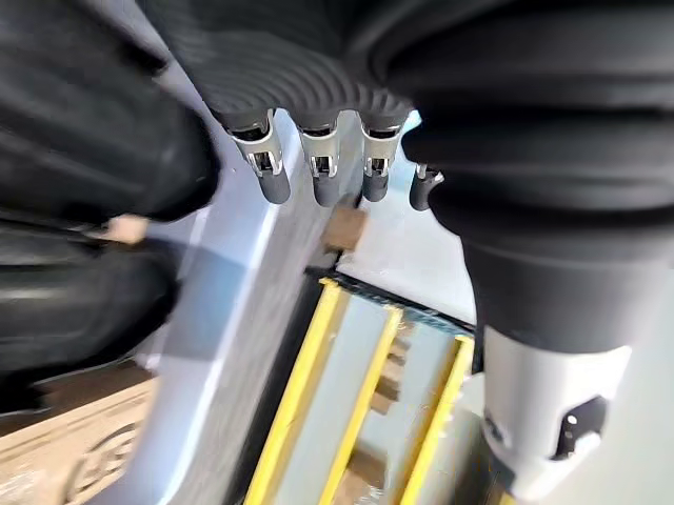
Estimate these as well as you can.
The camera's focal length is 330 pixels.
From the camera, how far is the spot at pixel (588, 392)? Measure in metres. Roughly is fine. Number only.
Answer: 0.06
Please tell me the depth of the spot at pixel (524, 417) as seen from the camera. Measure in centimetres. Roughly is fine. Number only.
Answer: 7
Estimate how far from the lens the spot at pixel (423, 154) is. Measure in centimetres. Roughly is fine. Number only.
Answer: 6
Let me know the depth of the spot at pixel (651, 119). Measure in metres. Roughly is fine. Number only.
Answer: 0.04
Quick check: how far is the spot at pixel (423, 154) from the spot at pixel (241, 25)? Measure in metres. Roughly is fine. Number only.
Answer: 0.04
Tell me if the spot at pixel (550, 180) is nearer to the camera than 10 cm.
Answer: yes
